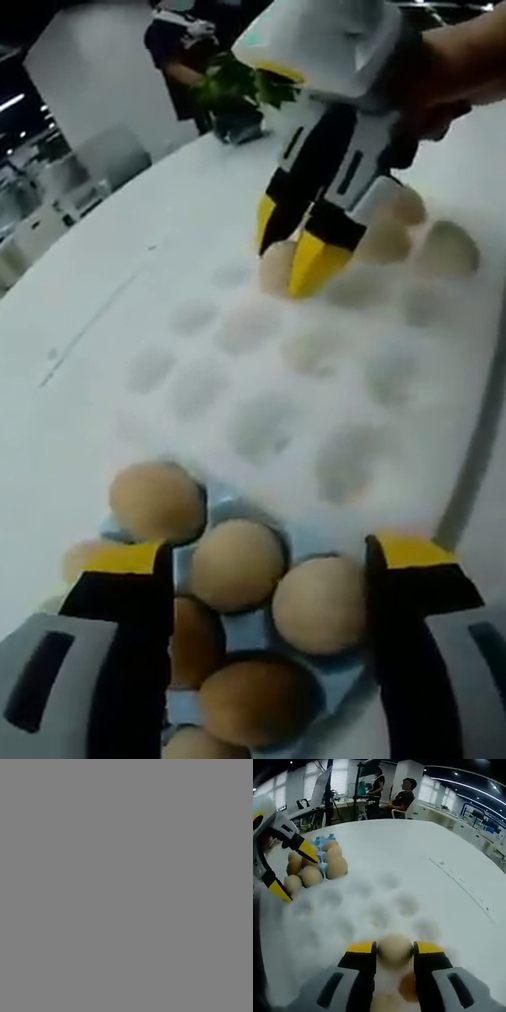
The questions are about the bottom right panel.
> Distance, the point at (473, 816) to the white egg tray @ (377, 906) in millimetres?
~5672 mm
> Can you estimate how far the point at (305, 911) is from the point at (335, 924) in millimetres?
~57 mm
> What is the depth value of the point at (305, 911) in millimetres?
~142 mm
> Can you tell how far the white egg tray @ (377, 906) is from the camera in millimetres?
~160 mm
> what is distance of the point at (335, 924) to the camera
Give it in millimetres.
~135 mm
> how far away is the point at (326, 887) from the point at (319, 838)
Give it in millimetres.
~235 mm
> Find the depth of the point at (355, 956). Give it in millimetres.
~73 mm
